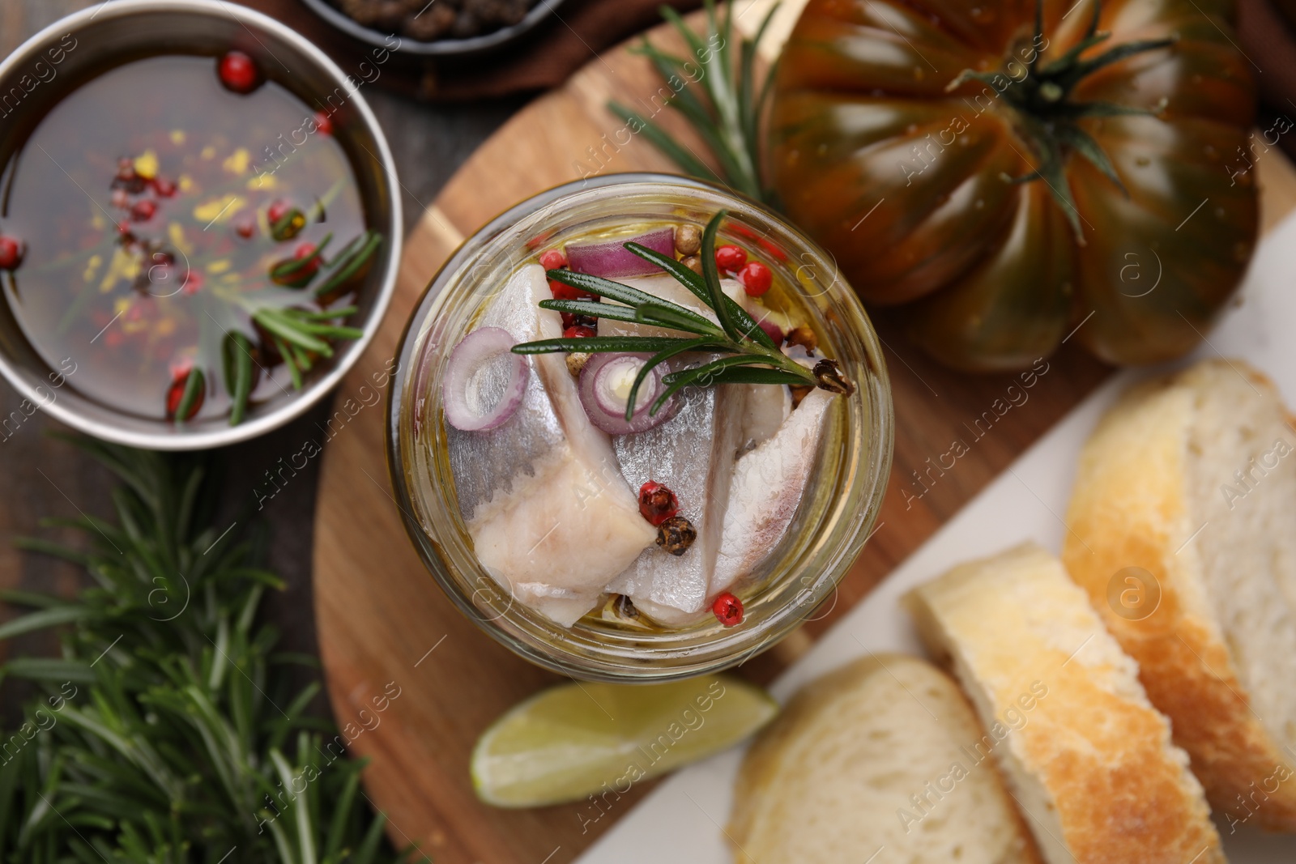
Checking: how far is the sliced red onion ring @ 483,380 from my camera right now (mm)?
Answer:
It's 215 mm away.
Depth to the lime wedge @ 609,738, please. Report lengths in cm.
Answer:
About 28.2 cm.
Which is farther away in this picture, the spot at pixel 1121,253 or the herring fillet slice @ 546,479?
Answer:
The spot at pixel 1121,253 is the farther one.
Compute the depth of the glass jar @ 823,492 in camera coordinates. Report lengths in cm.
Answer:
23.6 cm.
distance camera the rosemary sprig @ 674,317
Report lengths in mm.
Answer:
The rosemary sprig @ 674,317 sits about 209 mm away.
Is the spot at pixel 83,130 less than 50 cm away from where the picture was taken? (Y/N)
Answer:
Y
